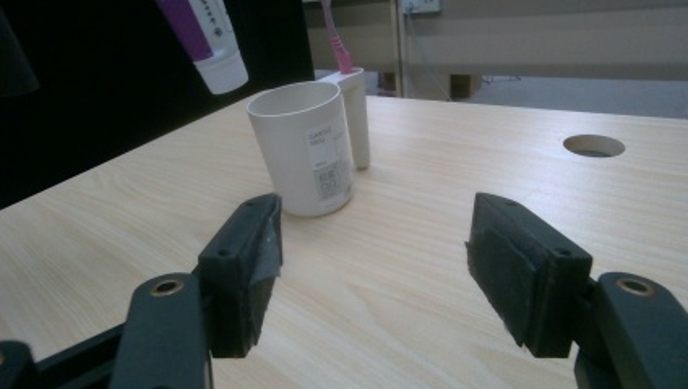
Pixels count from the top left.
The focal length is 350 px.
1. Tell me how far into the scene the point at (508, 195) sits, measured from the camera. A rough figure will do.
Roughly 29 centimetres from the viewpoint.
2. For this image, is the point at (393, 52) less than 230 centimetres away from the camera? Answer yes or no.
Yes.
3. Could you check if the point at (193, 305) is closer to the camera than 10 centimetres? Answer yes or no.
Yes.
